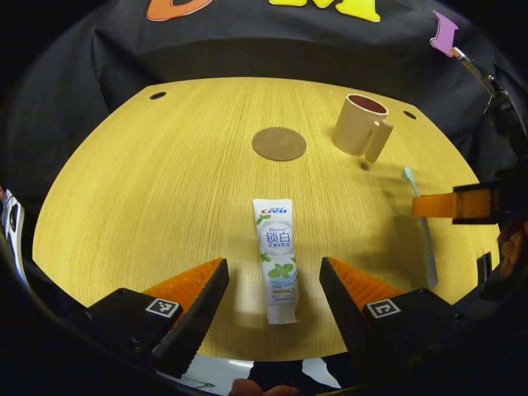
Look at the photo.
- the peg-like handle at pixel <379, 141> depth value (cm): 23.6
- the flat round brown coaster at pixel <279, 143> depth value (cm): 30.9
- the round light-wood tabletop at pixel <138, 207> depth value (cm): 20.9
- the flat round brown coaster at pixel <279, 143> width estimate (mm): 94
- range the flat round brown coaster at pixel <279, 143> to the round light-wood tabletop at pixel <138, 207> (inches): 9.8
